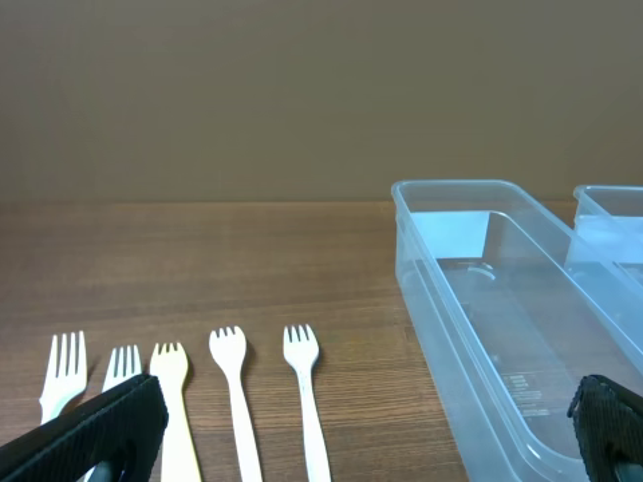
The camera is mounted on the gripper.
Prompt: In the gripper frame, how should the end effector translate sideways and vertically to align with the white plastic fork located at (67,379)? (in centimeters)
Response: You'd move 22.5 cm left and 15.9 cm down.

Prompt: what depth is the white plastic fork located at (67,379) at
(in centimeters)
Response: Somewhere near 31.8 cm.

